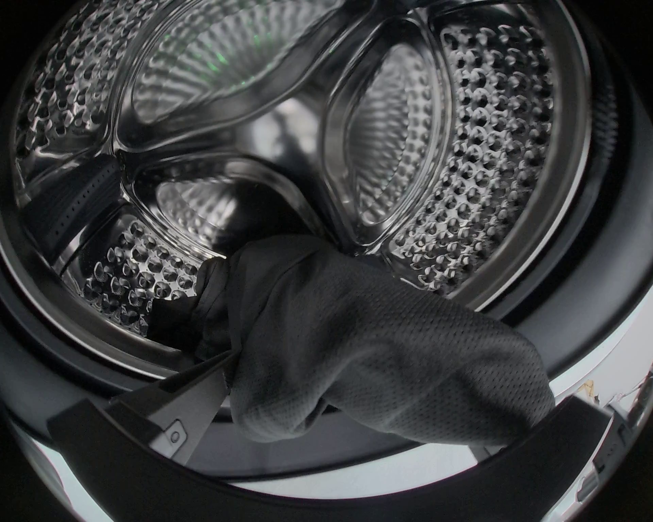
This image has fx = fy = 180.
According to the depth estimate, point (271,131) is 15.7 centimeters from the camera.
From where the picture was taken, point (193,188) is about 18.7 centimeters away.
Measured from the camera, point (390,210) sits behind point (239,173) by 10.1 centimeters.
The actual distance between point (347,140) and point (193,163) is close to 18.8 centimeters.
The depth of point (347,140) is 18.3 centimeters.
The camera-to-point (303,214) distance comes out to 23.1 centimeters.
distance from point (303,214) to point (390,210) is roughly 15.2 centimeters
